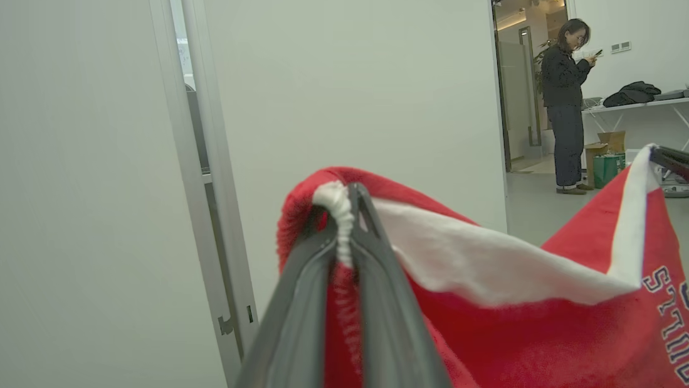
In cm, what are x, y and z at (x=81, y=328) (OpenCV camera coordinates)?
(-39.1, 20.1, 43.4)

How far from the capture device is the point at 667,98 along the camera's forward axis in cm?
247.1

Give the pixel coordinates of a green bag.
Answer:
(606, 170)

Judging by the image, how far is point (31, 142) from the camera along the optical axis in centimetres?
37.9

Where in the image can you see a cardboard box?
(612, 141)

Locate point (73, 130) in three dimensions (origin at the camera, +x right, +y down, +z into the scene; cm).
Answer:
(-39.0, -9.1, 40.8)

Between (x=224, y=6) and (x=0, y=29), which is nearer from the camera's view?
(x=0, y=29)

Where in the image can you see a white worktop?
(658, 103)

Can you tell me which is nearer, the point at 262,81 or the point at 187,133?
the point at 187,133

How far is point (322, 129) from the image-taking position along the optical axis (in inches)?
25.88

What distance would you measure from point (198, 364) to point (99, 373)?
14.8 cm

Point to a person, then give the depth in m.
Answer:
(565, 104), 2.633 m

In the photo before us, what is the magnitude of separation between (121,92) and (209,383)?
0.518m

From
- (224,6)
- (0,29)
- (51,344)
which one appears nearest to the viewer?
(0,29)

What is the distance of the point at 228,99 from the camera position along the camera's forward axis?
0.538 meters

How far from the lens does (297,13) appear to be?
0.604 meters

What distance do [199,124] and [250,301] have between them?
0.342 m

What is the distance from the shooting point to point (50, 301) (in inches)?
16.16

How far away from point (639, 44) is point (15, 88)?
399.8cm

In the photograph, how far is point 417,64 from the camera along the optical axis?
0.812 m

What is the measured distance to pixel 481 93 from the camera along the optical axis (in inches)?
38.84
